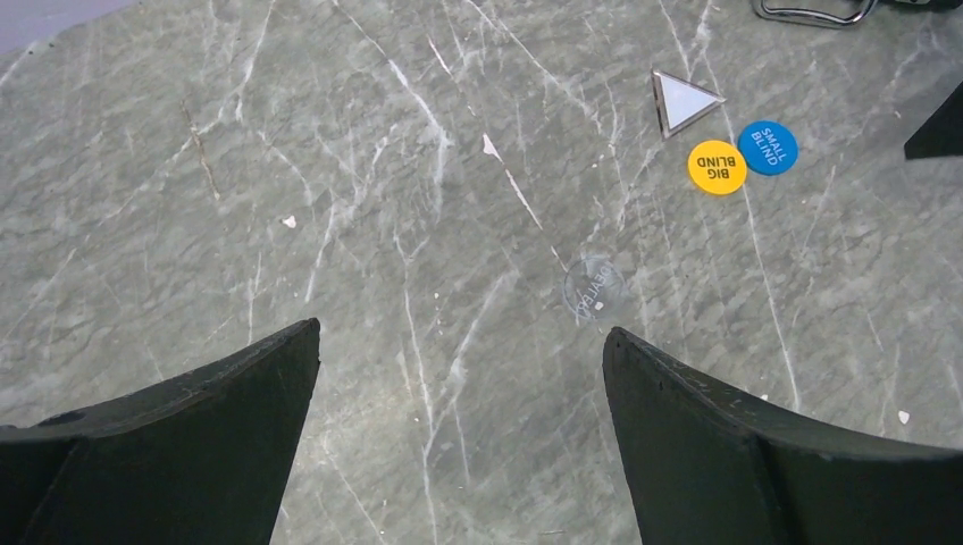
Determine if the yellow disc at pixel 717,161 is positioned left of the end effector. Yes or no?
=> No
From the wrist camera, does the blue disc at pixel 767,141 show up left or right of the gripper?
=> right
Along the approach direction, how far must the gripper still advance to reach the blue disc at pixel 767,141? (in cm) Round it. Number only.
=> 28
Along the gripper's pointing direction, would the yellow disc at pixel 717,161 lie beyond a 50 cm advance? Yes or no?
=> No
